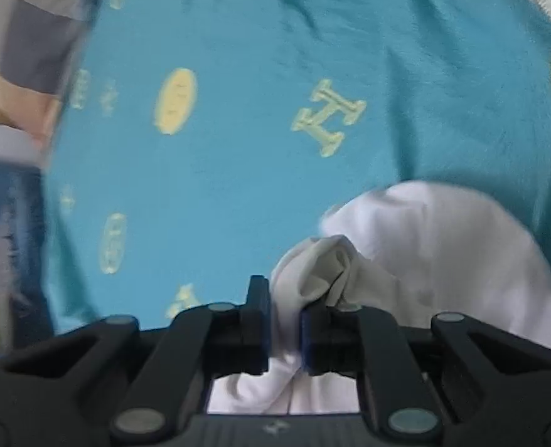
1. i need the depth for the sheet at pixel 334,7
Use cm.
31.5 cm
